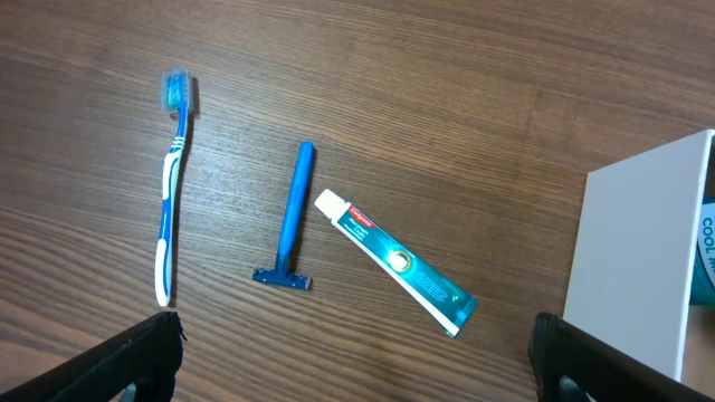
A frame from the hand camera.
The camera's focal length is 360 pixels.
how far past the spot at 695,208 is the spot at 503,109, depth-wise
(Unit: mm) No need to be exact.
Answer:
117
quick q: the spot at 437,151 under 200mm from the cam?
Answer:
No.
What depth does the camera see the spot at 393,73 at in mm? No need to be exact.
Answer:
310
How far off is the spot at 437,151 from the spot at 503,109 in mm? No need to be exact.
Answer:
69
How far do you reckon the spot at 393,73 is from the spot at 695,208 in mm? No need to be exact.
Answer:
222
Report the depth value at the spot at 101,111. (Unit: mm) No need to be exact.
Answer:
297
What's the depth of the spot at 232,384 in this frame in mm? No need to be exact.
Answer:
264
